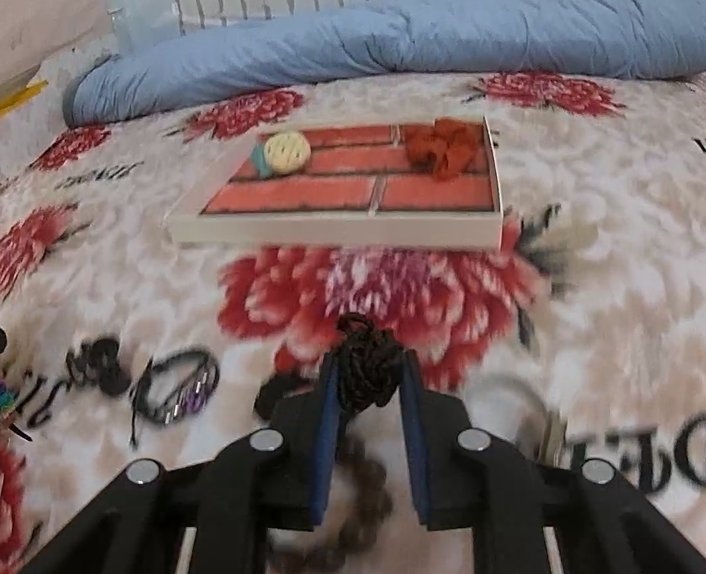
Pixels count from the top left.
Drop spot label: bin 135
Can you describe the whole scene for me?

A black gripper holds a dark, bunched-up item above a bed covered in a floral print. A shallow white-sided box with two small items in it sits further back, with a rolled blue cover behind it. Several other small items, including a dark looped band and a string of brown beads, lie on the bed.

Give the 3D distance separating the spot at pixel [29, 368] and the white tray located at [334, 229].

About 13.1 inches.

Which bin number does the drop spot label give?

The label gives bin 135.

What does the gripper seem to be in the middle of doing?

It seems to be picking up small accessories from the bed and putting them in a shallow box.

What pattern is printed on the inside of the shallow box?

It has a red brick pattern with pale lines between the bricks.

